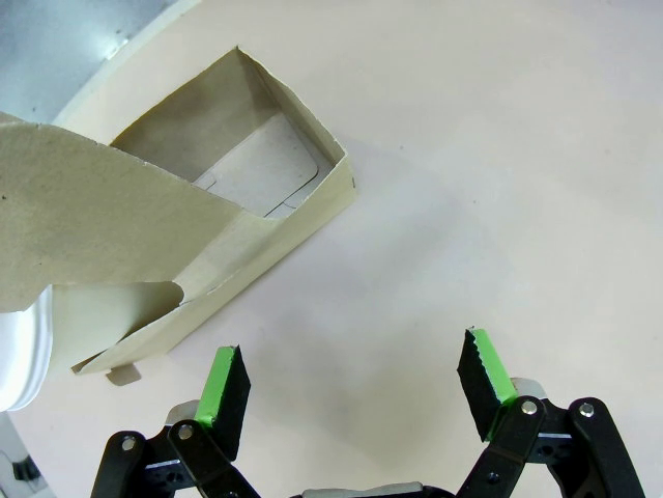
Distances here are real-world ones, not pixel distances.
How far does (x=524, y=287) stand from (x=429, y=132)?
0.121 metres

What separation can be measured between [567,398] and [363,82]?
26.6cm

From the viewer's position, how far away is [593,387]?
211mm

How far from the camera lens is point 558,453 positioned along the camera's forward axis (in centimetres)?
8.0

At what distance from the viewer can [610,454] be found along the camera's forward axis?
6.3cm

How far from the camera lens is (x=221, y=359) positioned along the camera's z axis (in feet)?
0.387

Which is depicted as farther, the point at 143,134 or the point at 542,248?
the point at 542,248

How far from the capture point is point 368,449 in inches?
9.09

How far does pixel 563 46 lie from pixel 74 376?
0.498m

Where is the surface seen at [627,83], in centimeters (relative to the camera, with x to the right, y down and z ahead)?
(24.3, -14.0, 21.5)

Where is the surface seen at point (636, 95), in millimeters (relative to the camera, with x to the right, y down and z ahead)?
(250, -130, 214)

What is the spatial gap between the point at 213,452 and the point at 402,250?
0.180 metres

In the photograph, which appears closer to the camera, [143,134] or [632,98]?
[143,134]

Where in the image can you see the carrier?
(206, 227)

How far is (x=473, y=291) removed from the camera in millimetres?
228

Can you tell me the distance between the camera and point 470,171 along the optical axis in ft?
0.762

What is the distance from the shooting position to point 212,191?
0.256 metres
